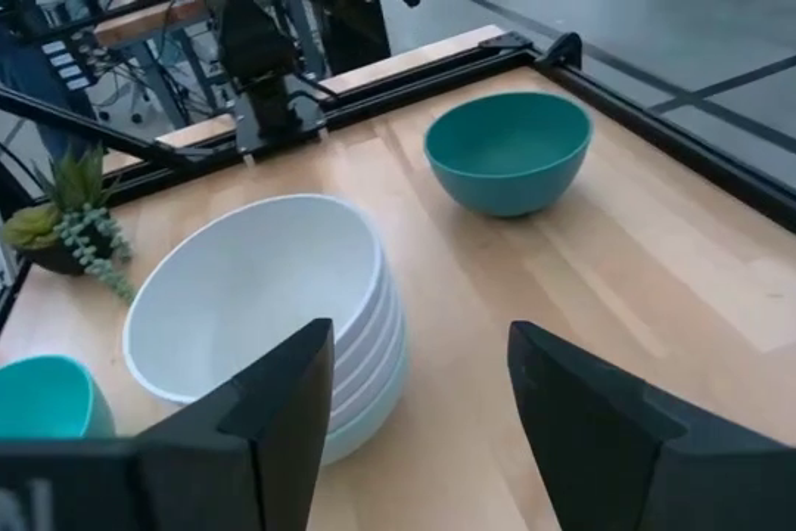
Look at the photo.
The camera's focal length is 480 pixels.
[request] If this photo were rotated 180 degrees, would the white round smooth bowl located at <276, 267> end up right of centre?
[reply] Yes.
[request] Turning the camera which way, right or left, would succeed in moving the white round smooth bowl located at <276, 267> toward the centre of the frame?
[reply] Left.
